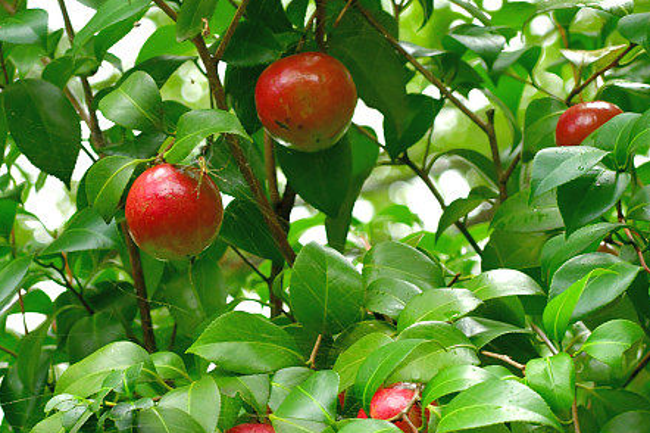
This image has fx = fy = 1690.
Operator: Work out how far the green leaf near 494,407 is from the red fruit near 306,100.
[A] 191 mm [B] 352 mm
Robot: [B] 352 mm
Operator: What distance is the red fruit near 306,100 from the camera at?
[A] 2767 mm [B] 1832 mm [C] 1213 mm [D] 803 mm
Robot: [C] 1213 mm
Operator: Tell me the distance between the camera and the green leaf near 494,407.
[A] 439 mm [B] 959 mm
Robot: [B] 959 mm
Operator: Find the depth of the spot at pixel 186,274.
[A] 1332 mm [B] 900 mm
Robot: [A] 1332 mm
